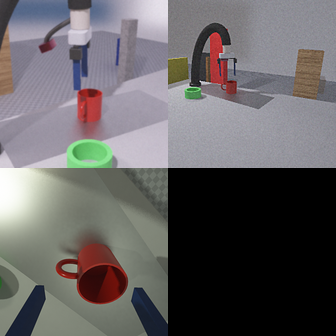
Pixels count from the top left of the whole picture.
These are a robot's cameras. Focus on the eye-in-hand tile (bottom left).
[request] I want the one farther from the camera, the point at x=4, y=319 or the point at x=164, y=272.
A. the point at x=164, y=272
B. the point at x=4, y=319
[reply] B
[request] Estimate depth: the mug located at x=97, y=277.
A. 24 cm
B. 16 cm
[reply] A
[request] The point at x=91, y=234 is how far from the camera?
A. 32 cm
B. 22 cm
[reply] B
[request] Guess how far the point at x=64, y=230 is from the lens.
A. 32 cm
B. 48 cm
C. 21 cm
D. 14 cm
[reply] C
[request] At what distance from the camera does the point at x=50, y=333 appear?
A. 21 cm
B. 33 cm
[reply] B
